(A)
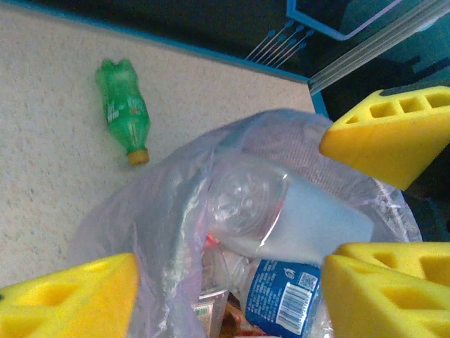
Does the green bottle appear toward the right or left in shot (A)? left
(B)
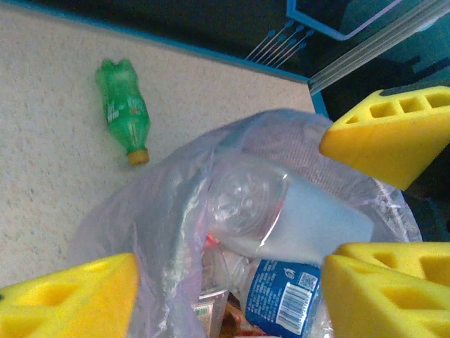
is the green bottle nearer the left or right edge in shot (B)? left
